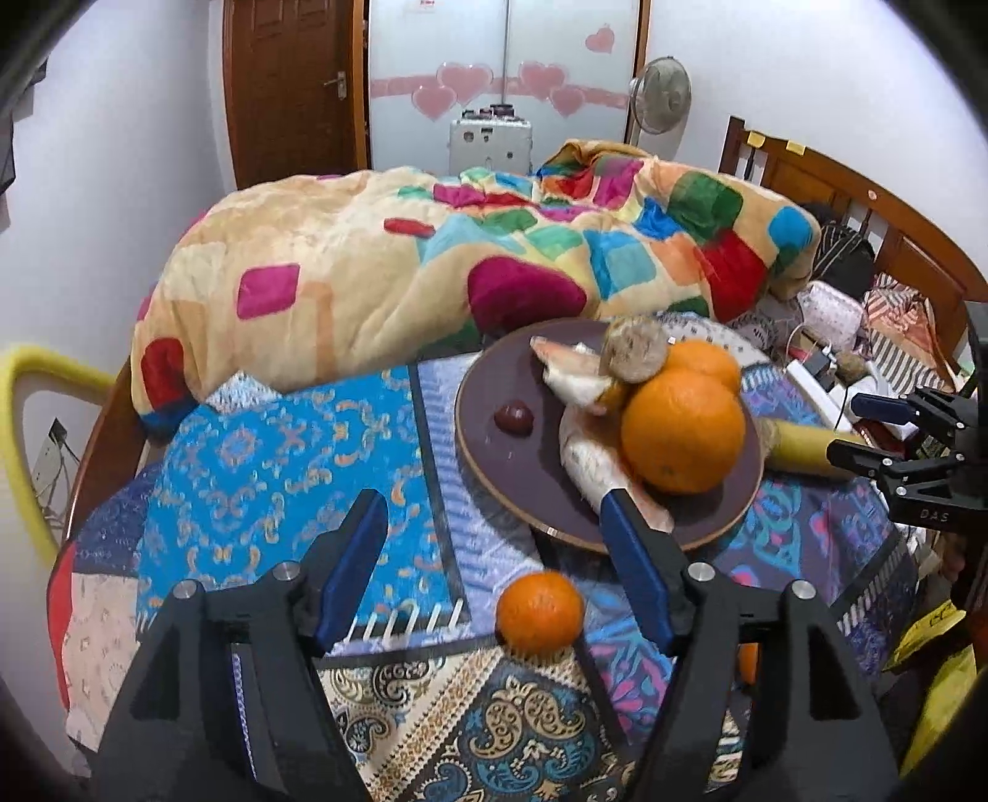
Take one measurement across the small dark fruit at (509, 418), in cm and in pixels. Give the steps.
Actual size ≈ 2.4 cm
Opposite edges: (493, 418), (533, 418)
Apparent size = 533 - 493 = 40 px
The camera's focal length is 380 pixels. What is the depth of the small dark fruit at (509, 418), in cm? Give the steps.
Depth = focal length · actual size / apparent size = 380 · 2.4 / 40 = 22.8 cm
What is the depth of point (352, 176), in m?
0.746
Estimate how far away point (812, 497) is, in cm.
18.9
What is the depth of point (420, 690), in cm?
12.4
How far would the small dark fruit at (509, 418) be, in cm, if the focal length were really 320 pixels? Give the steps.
Depth = focal length · actual size / apparent size = 320 · 2.4 / 40 = 19.2 cm
